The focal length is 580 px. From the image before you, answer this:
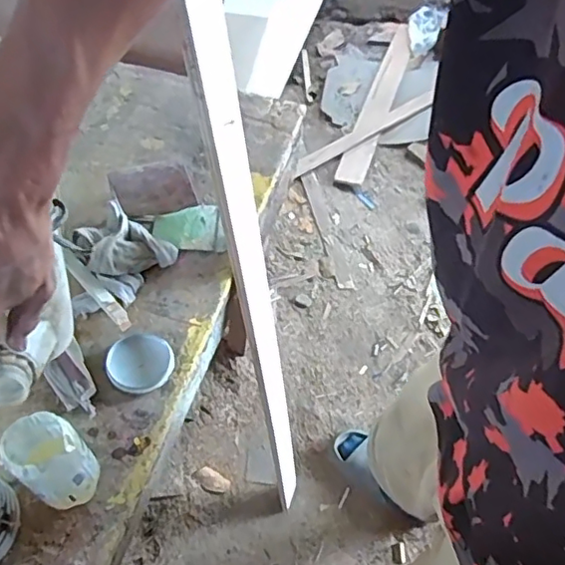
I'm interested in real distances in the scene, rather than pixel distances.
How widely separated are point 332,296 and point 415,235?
347 millimetres

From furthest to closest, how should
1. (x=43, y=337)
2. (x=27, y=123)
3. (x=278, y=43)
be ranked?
(x=278, y=43), (x=43, y=337), (x=27, y=123)

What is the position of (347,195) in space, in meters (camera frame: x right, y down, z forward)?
(0.203, -0.270, 1.917)

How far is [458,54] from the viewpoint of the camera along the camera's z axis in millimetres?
341

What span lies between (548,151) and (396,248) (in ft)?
5.136

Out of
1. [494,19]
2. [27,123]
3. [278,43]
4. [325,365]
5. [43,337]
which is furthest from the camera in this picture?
[278,43]

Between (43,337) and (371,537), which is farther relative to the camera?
(371,537)

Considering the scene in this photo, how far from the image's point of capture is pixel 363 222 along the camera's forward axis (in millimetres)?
1875

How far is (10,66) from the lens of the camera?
13.35 inches

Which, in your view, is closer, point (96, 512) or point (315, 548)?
point (96, 512)

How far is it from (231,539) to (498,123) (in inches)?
48.89

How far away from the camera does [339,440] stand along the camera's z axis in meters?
1.460

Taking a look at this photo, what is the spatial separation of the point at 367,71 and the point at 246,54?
1.503ft

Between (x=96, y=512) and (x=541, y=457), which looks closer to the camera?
(x=541, y=457)

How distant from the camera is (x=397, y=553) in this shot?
1.366 metres

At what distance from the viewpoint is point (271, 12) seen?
7.474 feet

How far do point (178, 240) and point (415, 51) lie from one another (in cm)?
183.0

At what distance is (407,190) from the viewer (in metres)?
1.933

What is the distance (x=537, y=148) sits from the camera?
0.950 feet

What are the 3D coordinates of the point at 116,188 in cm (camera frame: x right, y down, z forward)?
(-22.3, -12.3, 77.9)

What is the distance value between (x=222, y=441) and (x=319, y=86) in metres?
1.374

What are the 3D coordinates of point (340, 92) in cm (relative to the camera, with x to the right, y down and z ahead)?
(20.0, -66.9, 217.9)

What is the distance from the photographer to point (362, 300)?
1713 mm
